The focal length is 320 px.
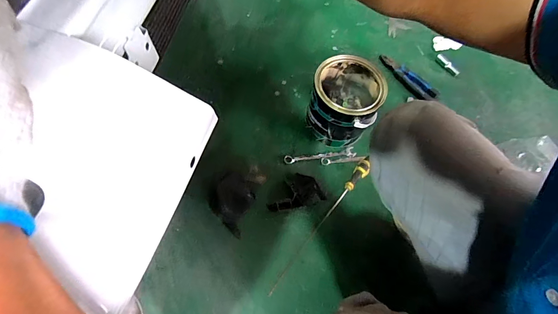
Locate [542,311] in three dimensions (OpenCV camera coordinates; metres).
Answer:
(0.192, 0.112, 0.230)

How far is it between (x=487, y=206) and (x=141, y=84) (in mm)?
390

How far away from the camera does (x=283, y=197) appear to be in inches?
28.03

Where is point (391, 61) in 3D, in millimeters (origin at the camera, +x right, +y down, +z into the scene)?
(325, -276, 915)

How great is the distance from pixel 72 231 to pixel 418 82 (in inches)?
35.91

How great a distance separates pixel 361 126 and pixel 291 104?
0.753 ft

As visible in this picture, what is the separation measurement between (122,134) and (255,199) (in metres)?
0.511

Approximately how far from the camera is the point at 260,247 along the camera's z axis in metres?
0.672

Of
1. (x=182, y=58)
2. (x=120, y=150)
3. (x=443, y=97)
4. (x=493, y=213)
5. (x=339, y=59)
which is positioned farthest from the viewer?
(x=443, y=97)

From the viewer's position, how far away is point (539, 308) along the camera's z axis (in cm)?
23.4

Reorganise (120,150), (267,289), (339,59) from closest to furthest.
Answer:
(120,150) → (267,289) → (339,59)

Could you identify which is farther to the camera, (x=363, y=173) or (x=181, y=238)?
(x=363, y=173)

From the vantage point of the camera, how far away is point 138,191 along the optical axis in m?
0.202

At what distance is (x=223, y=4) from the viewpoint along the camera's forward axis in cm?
104.0

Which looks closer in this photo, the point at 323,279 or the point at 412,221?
the point at 412,221

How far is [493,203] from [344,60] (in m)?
0.460

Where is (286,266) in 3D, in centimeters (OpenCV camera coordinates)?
(1.6, 22.8, 66.1)

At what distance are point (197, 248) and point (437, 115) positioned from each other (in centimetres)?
51.0

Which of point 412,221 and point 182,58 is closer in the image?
point 412,221

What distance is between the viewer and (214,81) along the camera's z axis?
849 millimetres

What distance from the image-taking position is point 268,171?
0.742 m

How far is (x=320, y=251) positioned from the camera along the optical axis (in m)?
0.674

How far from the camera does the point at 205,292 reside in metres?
0.626
